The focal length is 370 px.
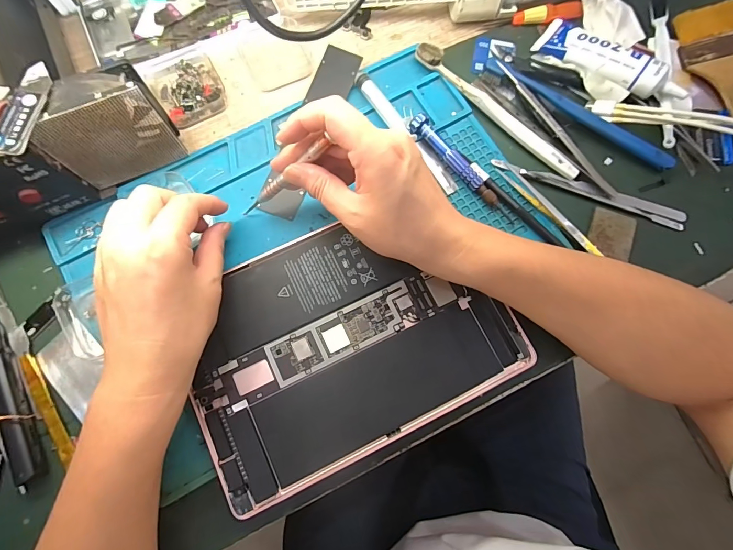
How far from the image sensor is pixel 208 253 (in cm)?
26.8

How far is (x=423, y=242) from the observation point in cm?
23.9

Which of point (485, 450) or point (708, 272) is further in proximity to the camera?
point (485, 450)

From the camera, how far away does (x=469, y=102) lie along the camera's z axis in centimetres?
34.0

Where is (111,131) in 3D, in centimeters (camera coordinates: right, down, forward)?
(-18.7, -10.5, 26.9)

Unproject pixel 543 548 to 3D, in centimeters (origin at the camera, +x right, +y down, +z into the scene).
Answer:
(15.6, 24.0, 32.3)

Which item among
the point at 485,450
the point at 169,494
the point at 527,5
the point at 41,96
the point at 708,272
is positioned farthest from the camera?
the point at 485,450

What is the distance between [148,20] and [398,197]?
333 mm

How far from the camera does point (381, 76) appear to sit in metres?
0.344

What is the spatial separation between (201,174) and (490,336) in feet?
0.929

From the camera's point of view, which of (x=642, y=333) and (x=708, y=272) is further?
(x=708, y=272)

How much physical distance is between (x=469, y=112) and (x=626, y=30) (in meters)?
0.183

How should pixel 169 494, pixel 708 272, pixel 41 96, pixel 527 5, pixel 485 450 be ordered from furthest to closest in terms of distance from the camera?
pixel 485 450 → pixel 527 5 → pixel 708 272 → pixel 169 494 → pixel 41 96

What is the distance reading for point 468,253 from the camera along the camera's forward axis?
0.796ft

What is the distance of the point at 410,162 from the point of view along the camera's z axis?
0.226m

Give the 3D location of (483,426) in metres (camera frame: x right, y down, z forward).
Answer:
(0.162, 0.209, 0.507)

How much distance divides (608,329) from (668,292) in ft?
0.141

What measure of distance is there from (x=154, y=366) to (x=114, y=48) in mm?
329

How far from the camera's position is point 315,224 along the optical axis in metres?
0.317

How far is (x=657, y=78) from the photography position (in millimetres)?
316

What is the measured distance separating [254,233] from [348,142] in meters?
0.133

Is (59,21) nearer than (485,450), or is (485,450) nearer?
(59,21)

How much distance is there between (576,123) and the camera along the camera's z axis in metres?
0.335
